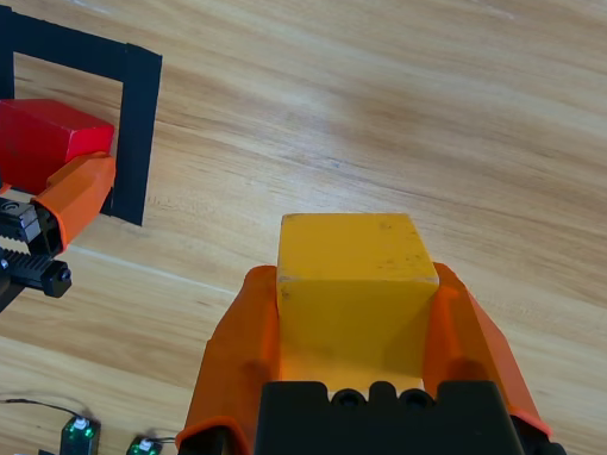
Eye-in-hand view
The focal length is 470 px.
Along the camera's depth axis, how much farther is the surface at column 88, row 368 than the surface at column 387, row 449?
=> 27.8 cm
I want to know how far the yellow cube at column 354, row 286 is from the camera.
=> 12.0 cm
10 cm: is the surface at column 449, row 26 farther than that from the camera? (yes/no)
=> yes
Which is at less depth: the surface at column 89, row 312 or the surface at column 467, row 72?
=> the surface at column 467, row 72
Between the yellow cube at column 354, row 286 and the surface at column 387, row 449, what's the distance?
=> 5.5 cm
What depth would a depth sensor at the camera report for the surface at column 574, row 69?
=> 23.0 cm
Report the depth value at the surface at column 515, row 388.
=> 9.0 cm
